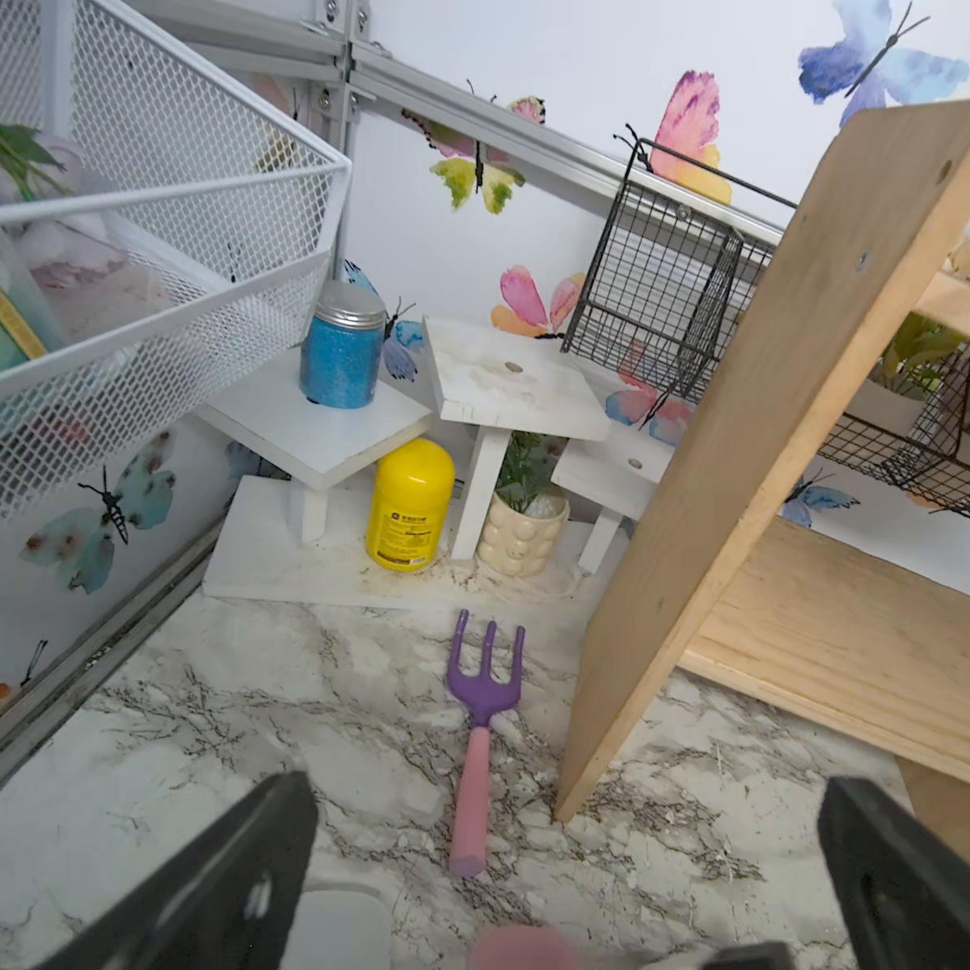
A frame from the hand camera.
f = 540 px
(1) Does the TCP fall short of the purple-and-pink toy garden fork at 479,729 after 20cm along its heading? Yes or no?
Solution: Yes.
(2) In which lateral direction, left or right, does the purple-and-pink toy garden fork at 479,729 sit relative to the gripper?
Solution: left
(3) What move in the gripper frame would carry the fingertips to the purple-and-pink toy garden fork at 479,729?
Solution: Left 7.2cm, down 28.2cm, forward 26.2cm.
